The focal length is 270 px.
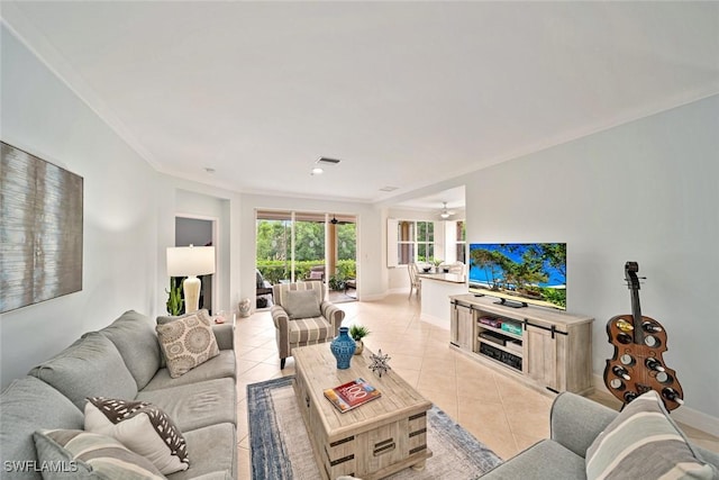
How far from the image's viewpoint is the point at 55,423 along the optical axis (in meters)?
1.01

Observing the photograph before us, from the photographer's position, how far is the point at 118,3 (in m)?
1.26

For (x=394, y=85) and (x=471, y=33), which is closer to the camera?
(x=471, y=33)

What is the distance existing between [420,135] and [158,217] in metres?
3.64

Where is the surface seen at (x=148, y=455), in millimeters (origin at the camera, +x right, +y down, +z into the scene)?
(-857, 877, 1106)

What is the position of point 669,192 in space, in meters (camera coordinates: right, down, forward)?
(2.52, -0.38, 2.22)

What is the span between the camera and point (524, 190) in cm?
327

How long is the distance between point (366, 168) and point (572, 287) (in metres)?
2.86

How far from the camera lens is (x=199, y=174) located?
4.32 meters

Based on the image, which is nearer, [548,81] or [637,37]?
[637,37]

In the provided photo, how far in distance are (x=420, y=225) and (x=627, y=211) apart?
5.63m

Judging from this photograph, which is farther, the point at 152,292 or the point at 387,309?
the point at 387,309

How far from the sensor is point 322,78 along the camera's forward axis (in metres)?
1.84

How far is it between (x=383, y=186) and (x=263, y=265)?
317 centimetres

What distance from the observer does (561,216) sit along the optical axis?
9.61 ft

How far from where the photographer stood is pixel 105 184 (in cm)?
228

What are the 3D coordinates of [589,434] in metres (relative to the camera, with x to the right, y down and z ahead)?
(1.08, 0.91, 1.27)

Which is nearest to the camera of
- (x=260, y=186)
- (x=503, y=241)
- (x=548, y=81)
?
(x=548, y=81)

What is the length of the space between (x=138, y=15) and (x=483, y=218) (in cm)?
379

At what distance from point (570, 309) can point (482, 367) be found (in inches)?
44.6

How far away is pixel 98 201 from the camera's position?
2.16 metres

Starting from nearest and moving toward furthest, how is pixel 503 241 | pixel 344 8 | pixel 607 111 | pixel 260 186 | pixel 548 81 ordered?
pixel 344 8 → pixel 548 81 → pixel 607 111 → pixel 503 241 → pixel 260 186

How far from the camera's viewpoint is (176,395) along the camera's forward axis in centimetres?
178
